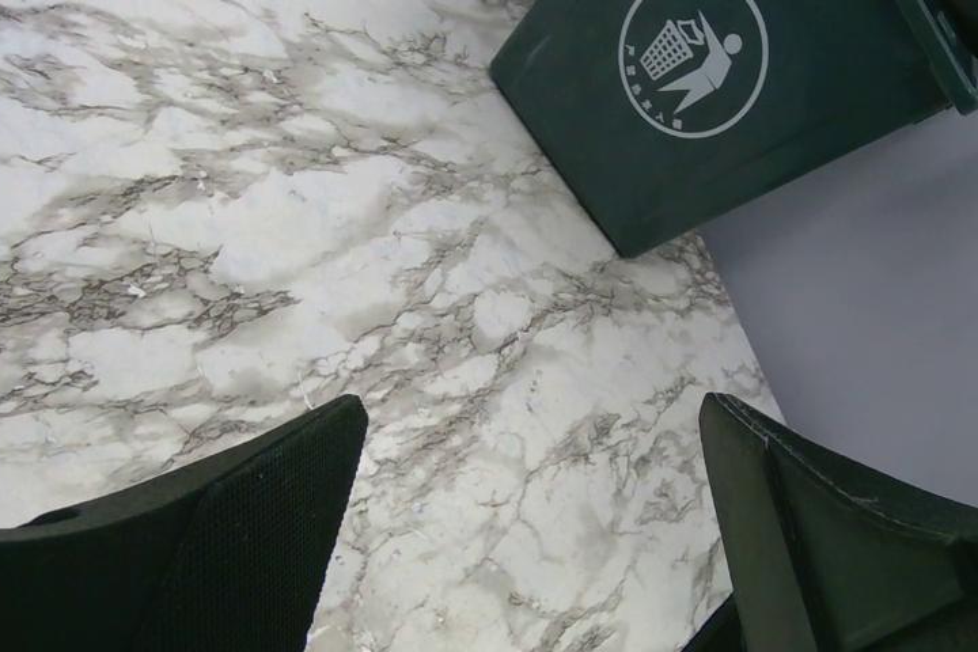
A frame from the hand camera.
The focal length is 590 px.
Which side of the fingers is the bin near (687,101) on, and how far over in cm? No need to be exact.
Answer: 12 cm right
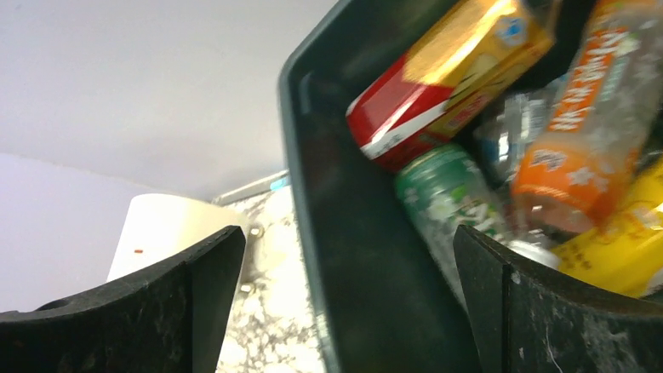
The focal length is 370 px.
Which side of the fingers is the bin near (391,319) on, and how far over in cm? No need to be exact.
Answer: 2 cm right
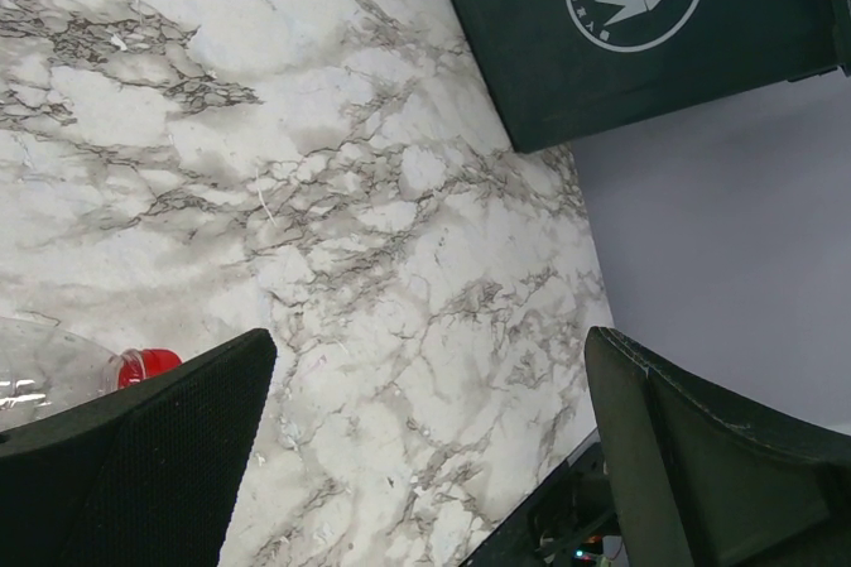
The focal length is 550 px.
Which side of the fingers is the bottle near (5,370) on, and how far over in cm? No need to be exact.
Answer: 19 cm left
